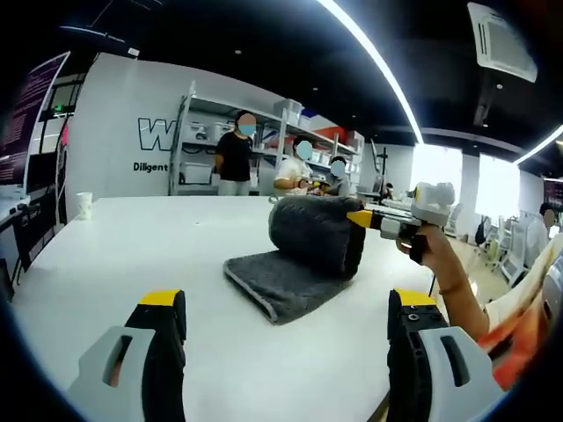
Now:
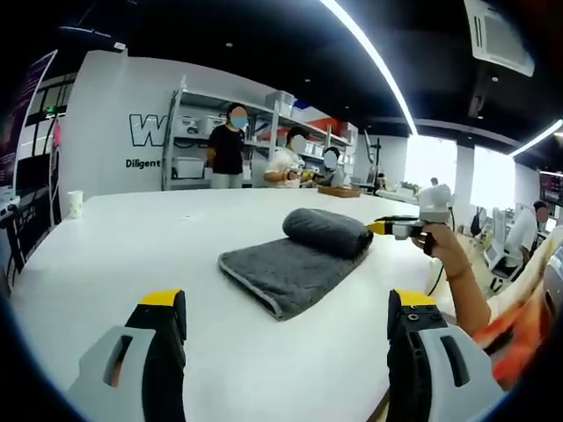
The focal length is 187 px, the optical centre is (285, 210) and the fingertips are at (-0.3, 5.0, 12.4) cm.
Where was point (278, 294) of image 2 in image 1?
[276, 300]
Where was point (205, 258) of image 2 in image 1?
[211, 263]
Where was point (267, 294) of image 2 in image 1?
[265, 299]
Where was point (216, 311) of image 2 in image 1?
[220, 315]
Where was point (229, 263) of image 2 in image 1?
[233, 269]
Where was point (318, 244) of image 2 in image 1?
[317, 252]
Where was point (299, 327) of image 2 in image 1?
[297, 333]
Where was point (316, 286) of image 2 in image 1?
[313, 294]
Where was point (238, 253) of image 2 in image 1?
[243, 260]
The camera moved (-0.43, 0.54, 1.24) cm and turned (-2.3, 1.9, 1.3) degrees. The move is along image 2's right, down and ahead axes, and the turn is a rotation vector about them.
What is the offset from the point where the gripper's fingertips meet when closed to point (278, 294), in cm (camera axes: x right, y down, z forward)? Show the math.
In image 1: (276, 300)
Lens distortion: small
Corrected for the turn = (276, 300) rotated by (2.3, -1.9, -1.3) degrees = (272, 291)
Disparity in x = 272 - 278 = -6 px, too small to triangulate
Depth ≈ 21.2 cm
Right of the camera ≈ -0.8 cm
Down from the camera ≈ 10.3 cm
Offset = (right, down, depth) - fingertips = (-0.8, 10.3, 21.2) - (-0.3, 5.0, 12.4) = (-0.5, 5.3, 8.8) cm
Between the fingers? no
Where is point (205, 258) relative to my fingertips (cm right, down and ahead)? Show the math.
In image 1: (211, 263)
Lens distortion: small
Corrected for the turn = (211, 263) rotated by (2.3, -1.9, -1.3) degrees = (206, 257)
Disparity in x = 206 - 205 = 1 px, too small to triangulate
Depth ≈ 29.9 cm
Right of the camera ≈ -14.0 cm
Down from the camera ≈ 8.3 cm
Offset = (right, down, depth) - fingertips = (-14.0, 8.3, 29.9) - (-0.3, 5.0, 12.4) = (-13.7, 3.3, 17.5) cm
Between the fingers? no
